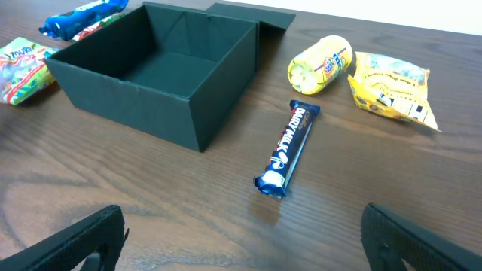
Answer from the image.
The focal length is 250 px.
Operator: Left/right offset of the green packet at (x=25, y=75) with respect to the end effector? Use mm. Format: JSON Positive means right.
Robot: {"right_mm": -311}
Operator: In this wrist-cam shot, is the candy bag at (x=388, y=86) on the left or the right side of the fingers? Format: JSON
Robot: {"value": "right"}
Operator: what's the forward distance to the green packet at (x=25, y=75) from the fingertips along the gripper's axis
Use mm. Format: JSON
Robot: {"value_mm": 281}
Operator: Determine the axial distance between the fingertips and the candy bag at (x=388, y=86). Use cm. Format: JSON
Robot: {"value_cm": 22.5}
